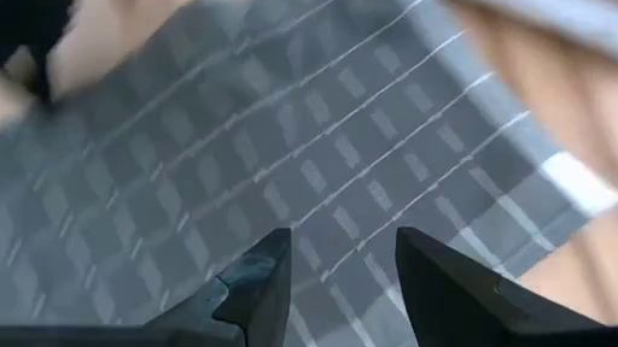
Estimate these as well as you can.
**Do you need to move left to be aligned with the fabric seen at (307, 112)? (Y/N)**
Y.

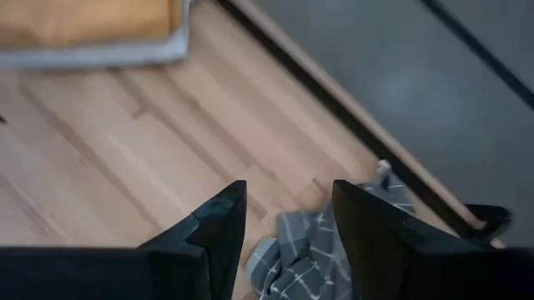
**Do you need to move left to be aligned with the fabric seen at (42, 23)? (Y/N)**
Y.

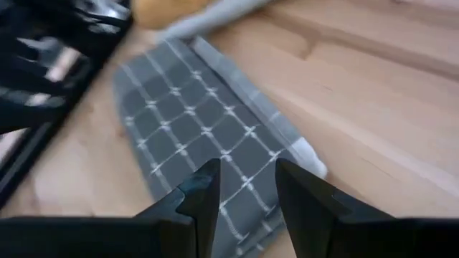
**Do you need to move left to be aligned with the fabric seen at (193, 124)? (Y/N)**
Y.

